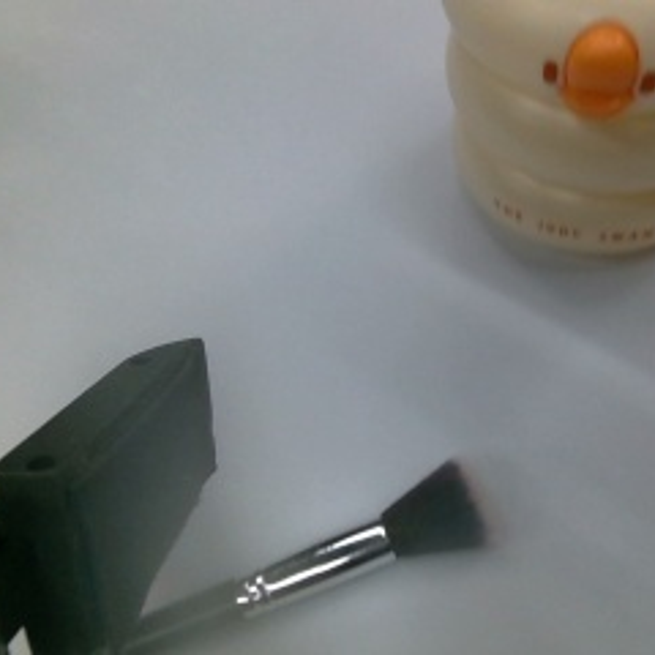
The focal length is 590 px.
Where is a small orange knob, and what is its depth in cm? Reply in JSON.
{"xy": [601, 61], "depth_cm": 13.4}
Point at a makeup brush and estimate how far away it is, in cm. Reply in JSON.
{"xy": [429, 525], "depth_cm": 16.7}
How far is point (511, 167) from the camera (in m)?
0.188
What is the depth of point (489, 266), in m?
0.217
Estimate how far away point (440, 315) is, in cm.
21.0
